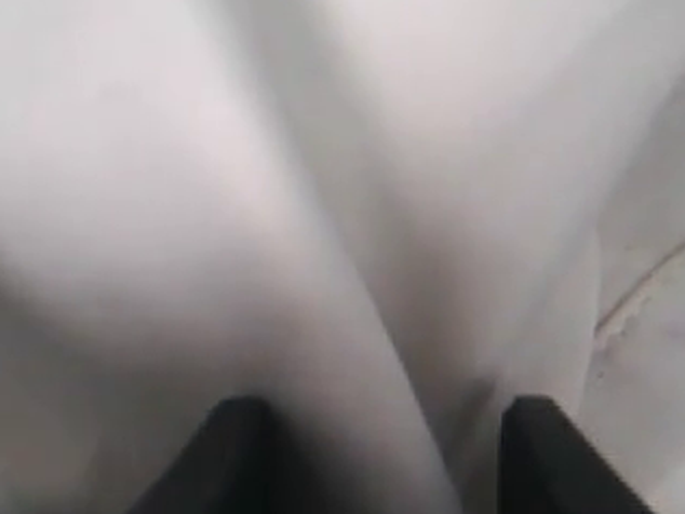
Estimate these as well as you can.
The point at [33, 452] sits 123 mm from the camera.
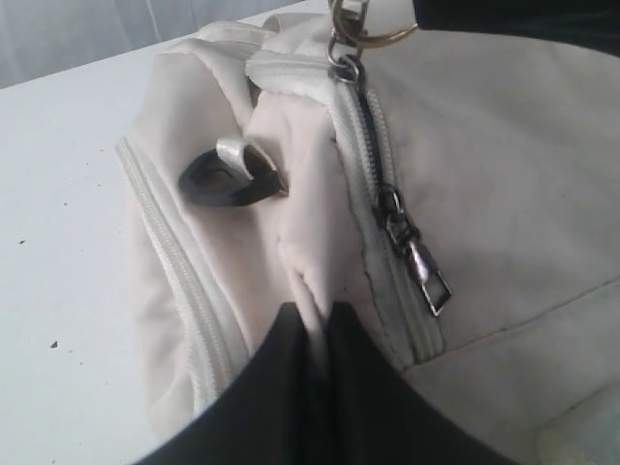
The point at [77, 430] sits 261 mm from the camera.
